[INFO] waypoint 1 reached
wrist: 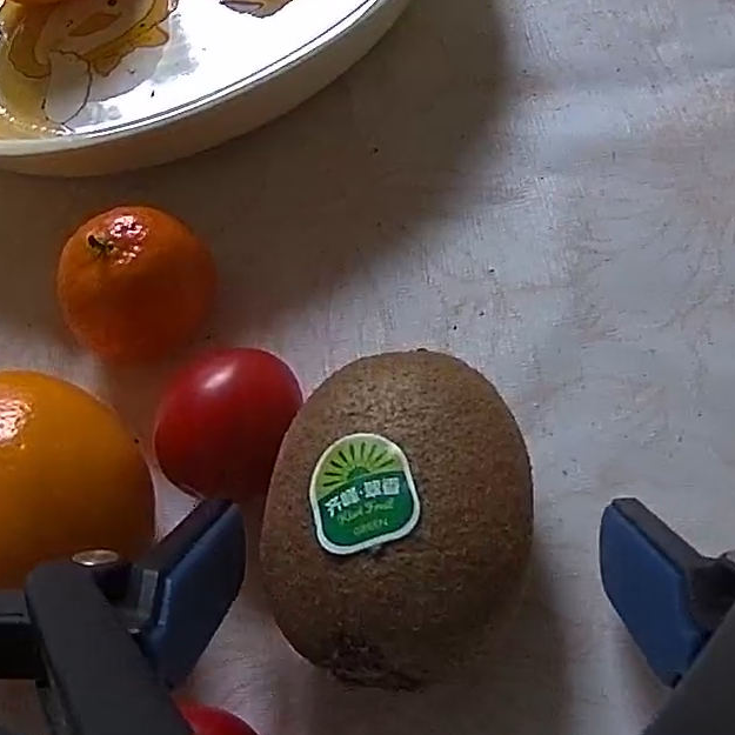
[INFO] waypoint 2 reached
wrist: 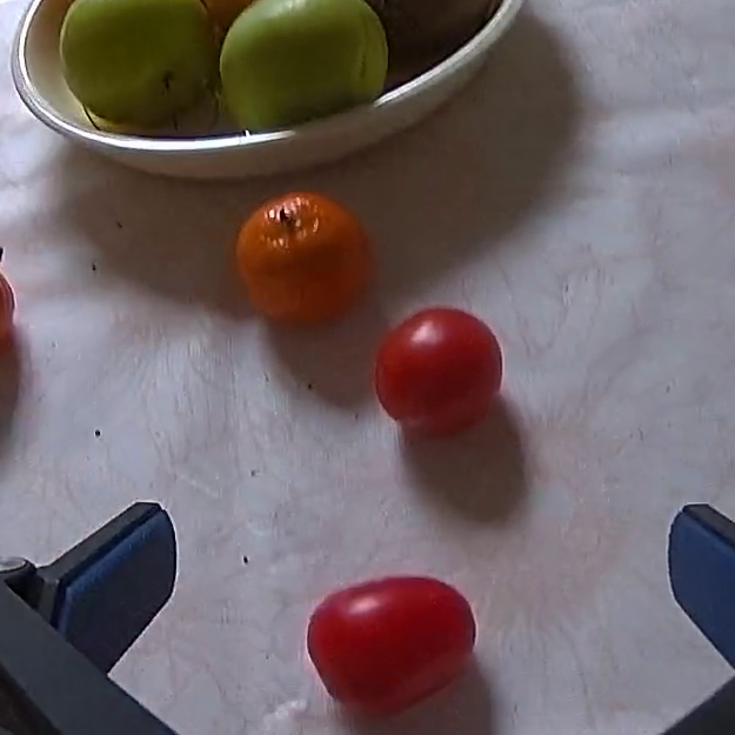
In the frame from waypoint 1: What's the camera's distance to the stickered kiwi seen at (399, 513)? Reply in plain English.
From the lens, the stickered kiwi seen at (399, 513) is about 13.8 centimetres away.

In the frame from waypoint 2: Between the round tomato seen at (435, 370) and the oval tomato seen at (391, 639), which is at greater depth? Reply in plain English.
Checking the round tomato seen at (435, 370) against the oval tomato seen at (391, 639), the farther from the camera turns out to be the round tomato.

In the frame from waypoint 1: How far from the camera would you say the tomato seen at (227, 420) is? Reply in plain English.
The tomato seen at (227, 420) is at a depth of 17.0 centimetres.

